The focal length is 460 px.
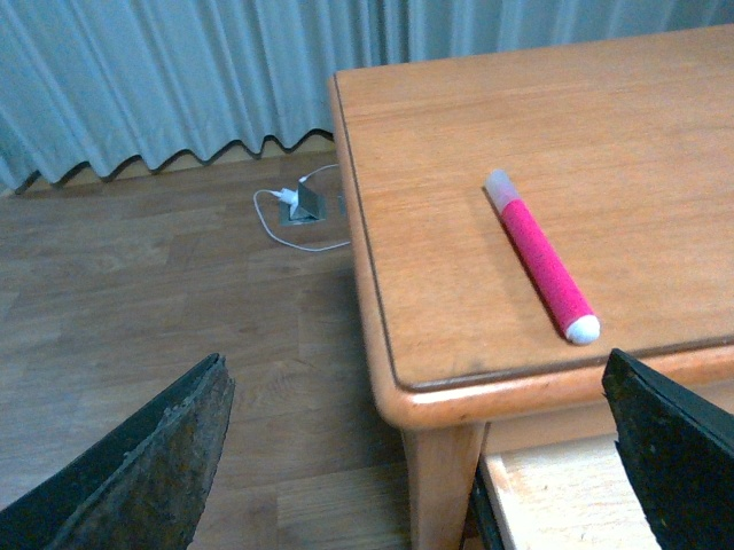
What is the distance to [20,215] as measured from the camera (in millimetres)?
1353

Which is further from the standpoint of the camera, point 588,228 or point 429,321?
point 588,228

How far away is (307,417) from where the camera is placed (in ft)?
2.600

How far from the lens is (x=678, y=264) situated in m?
0.249

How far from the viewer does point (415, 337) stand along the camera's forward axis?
0.226m

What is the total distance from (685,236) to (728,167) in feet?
0.321

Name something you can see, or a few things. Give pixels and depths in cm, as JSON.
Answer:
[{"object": "pink marker", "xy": [541, 258], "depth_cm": 23.9}, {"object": "table", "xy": [459, 103], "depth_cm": 43.7}]

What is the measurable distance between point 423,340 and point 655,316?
0.376 ft

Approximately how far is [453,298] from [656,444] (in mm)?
163

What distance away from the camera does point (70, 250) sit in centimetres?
120.2

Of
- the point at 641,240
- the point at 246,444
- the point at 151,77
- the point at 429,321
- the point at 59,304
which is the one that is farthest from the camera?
the point at 151,77

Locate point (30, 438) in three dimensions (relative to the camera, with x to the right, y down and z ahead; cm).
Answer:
(-59.4, 27.7, 80.1)

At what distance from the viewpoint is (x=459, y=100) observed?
442 millimetres

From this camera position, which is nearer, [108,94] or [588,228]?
[588,228]

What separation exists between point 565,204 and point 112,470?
29.8 cm

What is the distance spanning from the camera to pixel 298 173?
4.657 ft

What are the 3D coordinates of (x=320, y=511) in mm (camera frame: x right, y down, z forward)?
(-68, 341, 675)

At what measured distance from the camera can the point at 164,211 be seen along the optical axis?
4.313 feet
